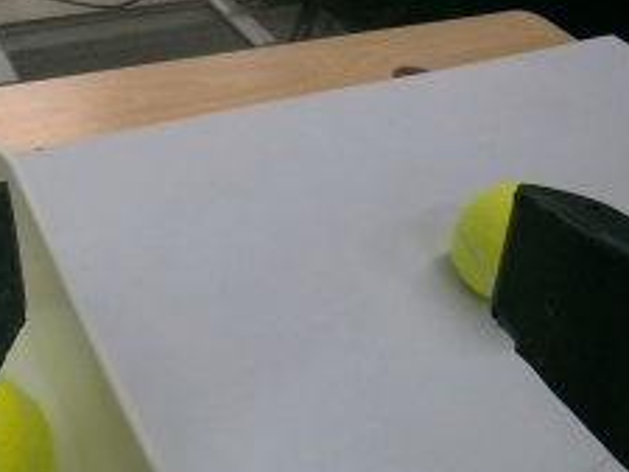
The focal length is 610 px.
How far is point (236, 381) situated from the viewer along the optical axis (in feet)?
0.909

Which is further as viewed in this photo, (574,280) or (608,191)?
(608,191)

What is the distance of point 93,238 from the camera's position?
315 millimetres

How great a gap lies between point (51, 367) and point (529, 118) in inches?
17.09

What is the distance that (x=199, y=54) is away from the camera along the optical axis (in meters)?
1.839

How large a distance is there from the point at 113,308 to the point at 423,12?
1613mm

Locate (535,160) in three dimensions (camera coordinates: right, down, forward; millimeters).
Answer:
(160, -55, 481)

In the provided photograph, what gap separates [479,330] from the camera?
1.117 ft

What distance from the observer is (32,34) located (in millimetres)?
1690

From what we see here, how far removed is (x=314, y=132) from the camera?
1.436 ft

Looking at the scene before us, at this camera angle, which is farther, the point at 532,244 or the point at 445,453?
the point at 445,453

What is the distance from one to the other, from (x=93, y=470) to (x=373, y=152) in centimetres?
29.8

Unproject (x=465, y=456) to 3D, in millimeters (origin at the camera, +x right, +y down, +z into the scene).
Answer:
(67, 101, 283)

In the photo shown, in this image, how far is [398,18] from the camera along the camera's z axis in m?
1.759

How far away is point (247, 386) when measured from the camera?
27.6 centimetres

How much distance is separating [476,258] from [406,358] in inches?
2.56

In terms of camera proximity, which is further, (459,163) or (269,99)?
(269,99)

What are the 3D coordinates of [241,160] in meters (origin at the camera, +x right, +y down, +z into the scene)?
(-0.048, -0.049, 0.395)

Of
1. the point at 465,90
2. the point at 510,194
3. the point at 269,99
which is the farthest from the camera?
the point at 465,90

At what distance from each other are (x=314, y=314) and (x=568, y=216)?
232mm

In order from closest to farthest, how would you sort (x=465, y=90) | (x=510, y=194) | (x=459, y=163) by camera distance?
(x=510, y=194)
(x=459, y=163)
(x=465, y=90)

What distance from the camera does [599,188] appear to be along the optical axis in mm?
476

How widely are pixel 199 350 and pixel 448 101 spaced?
1.060 feet
